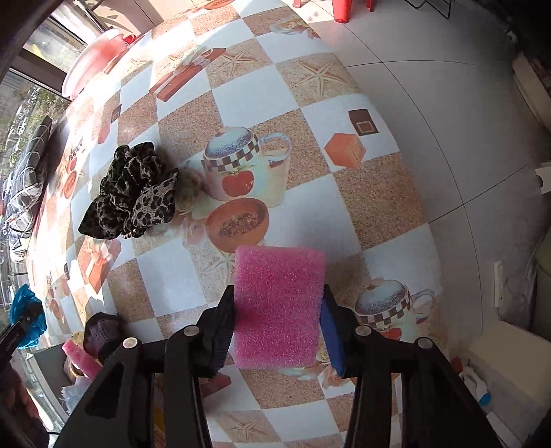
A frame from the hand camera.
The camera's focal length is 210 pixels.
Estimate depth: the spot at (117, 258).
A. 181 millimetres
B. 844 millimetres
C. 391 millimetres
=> A
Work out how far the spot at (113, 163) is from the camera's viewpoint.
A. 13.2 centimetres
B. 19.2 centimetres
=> A
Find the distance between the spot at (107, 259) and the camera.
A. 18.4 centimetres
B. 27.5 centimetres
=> A
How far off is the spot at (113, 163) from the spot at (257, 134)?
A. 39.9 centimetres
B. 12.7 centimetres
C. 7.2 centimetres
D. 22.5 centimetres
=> B
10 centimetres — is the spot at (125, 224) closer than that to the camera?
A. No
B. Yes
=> A
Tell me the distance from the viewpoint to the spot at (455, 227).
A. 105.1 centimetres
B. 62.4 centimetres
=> B
